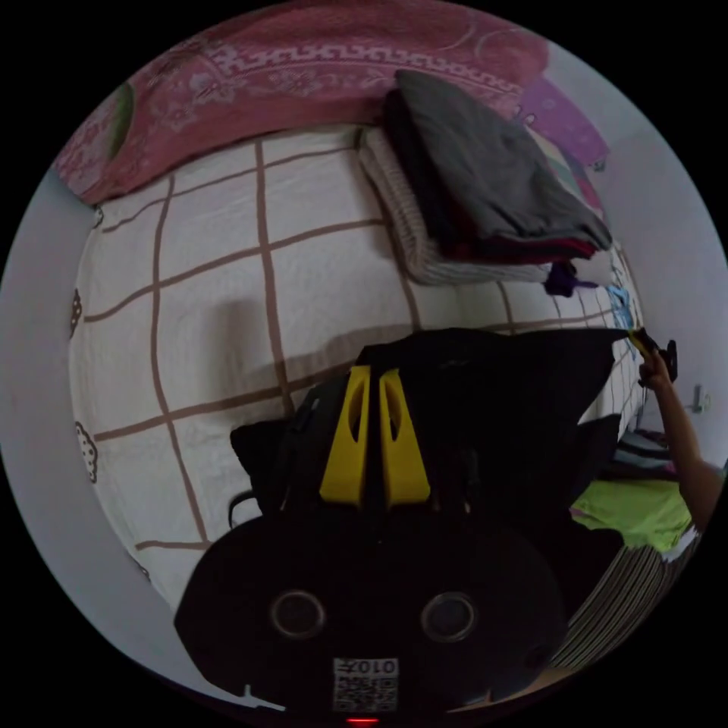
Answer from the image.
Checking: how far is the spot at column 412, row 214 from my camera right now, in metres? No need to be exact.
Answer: 0.22 metres
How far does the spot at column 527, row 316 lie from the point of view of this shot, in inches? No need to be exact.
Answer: 13 inches
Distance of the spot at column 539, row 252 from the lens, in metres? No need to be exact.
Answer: 0.19 metres
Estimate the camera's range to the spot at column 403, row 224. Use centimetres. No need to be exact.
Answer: 25 centimetres
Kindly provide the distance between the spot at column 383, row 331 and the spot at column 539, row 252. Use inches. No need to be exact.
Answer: 9 inches
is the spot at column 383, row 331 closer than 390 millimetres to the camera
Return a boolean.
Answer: True
